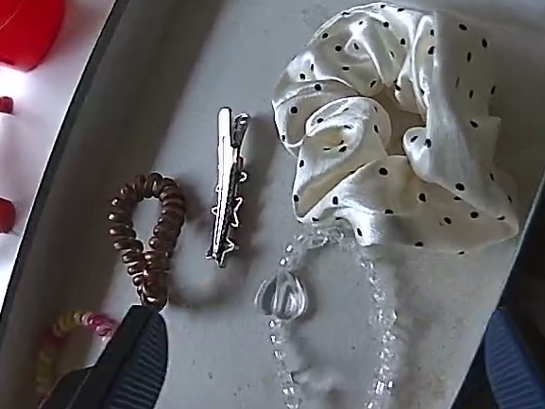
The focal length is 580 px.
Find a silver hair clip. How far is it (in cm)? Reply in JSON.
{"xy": [232, 123], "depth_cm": 23.5}
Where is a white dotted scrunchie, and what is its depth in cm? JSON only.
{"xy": [432, 191], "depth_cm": 16.7}
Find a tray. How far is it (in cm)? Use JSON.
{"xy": [211, 16], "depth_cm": 27.3}
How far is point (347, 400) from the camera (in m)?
0.20
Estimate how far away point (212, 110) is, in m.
0.26
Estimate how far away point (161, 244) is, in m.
0.23
